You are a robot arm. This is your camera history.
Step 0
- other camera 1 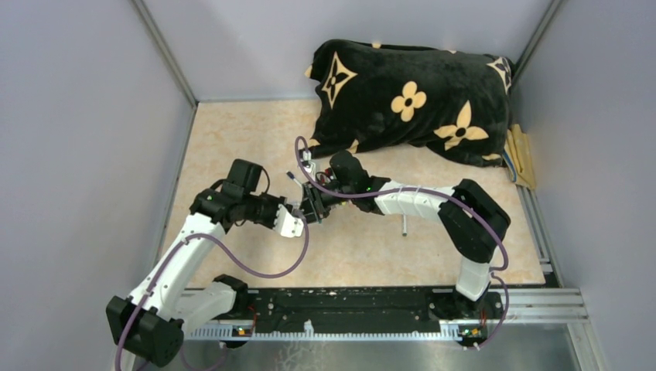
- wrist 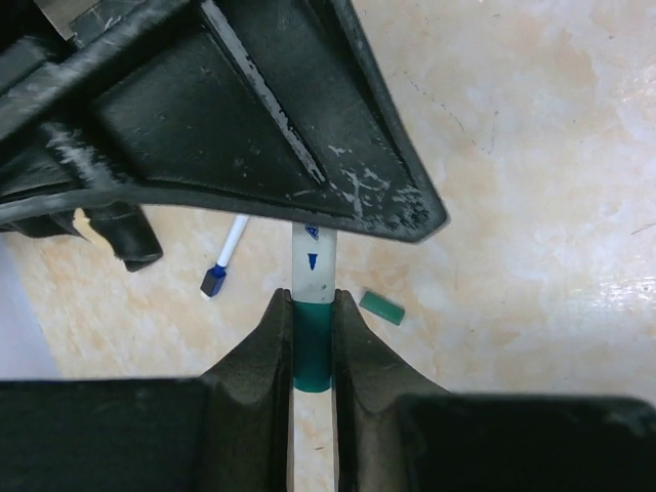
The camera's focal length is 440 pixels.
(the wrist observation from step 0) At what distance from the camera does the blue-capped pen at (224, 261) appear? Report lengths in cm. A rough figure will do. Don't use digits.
thirty-six centimetres
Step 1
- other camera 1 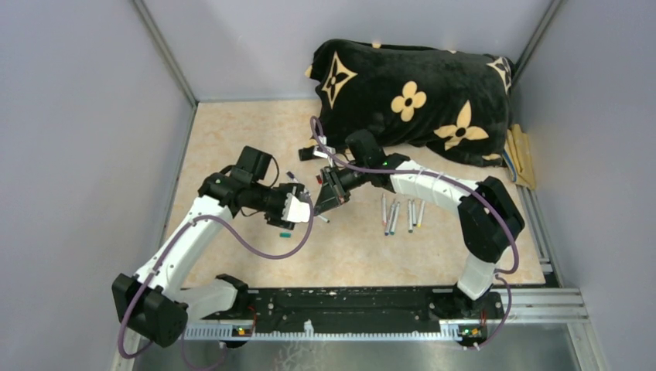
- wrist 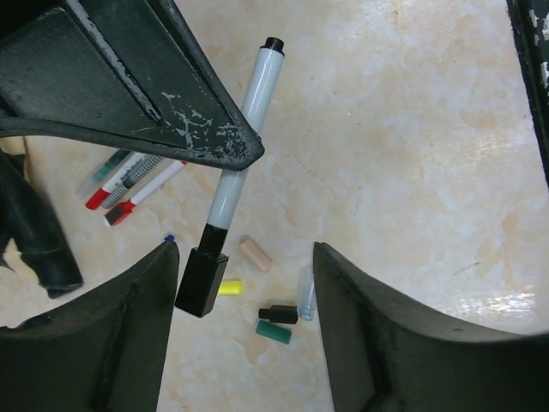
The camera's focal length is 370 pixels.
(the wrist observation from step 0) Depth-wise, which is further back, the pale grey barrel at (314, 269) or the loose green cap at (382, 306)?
the loose green cap
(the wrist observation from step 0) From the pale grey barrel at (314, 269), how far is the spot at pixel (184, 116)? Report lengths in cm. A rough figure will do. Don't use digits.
six centimetres
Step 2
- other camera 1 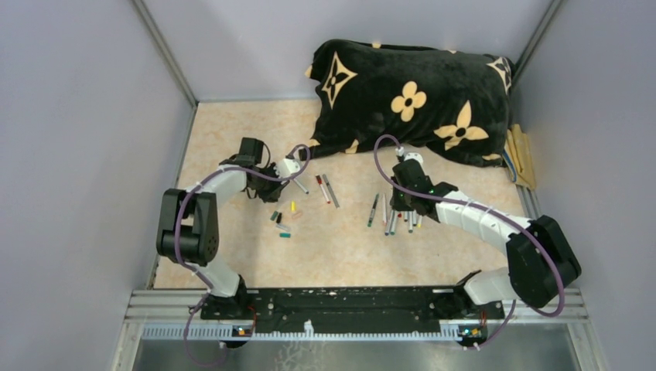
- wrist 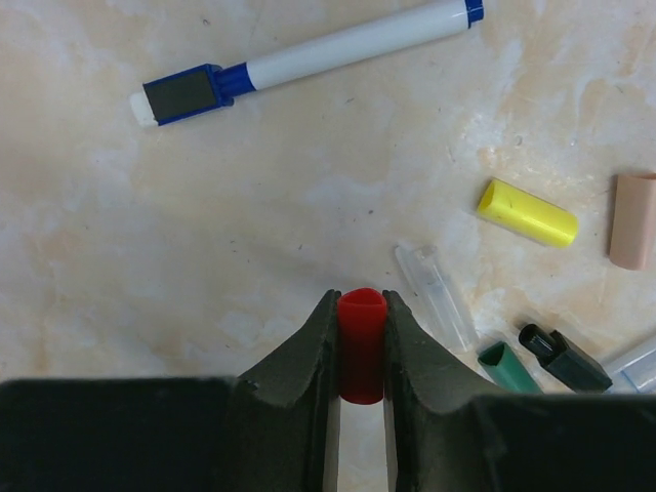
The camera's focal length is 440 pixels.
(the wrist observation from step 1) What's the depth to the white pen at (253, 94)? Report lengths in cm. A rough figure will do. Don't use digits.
thirteen centimetres
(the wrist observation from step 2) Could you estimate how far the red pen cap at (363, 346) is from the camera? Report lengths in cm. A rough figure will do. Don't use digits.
eleven centimetres
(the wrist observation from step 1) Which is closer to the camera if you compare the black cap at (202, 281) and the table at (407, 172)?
the black cap
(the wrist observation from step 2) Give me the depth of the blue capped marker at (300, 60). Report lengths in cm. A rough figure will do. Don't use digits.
thirteen centimetres
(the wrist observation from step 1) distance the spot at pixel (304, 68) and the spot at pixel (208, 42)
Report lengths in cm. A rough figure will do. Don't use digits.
nine centimetres
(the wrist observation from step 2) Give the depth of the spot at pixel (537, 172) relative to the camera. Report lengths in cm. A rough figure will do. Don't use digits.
fourteen centimetres
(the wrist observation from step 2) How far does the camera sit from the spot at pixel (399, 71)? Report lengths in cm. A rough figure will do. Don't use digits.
fourteen centimetres
